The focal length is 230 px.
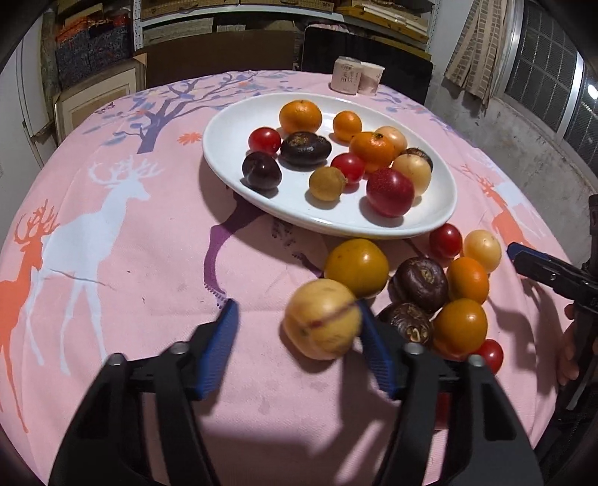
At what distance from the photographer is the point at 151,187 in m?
0.177

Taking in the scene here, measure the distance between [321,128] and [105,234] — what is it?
0.264 m

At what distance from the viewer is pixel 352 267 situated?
11.6 centimetres

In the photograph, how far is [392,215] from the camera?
0.533ft

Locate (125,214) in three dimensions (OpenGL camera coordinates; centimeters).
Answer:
(-14.3, 2.7, -15.2)

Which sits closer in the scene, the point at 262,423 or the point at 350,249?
the point at 262,423

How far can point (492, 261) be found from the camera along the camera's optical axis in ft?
0.470

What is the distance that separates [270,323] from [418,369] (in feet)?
0.275

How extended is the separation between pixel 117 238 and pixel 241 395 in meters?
0.142

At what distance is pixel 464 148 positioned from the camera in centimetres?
35.0

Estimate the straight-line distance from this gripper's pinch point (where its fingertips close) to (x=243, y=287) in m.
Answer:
0.033

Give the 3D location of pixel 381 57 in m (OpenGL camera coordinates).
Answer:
(0.536, 1.183, -1.001)

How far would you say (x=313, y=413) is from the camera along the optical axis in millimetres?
95

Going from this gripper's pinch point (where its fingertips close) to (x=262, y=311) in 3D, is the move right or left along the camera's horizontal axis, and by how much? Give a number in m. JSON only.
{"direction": "left", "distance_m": 0.019}

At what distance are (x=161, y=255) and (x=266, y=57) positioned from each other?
4.361 feet

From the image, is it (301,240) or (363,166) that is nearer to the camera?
(301,240)

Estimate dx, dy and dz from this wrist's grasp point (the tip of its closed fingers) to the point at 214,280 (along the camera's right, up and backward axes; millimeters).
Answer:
(-49, 14, -4)

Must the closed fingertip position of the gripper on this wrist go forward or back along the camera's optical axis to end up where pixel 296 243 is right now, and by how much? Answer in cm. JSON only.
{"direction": "forward", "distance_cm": 3.0}

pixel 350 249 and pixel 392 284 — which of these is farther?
pixel 392 284

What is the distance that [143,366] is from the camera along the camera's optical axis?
0.213 ft

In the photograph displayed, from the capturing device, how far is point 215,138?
0.184 metres

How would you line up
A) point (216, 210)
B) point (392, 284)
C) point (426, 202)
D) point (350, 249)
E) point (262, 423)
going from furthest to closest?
point (426, 202), point (216, 210), point (392, 284), point (350, 249), point (262, 423)

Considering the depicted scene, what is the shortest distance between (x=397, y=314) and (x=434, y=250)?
0.271 feet

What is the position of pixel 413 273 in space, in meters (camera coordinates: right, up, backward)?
(0.075, -0.017, -0.133)

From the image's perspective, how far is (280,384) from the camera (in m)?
0.104

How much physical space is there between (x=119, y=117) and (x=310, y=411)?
0.517 metres

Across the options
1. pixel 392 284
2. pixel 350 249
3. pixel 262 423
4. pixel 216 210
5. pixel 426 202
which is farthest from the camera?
pixel 426 202
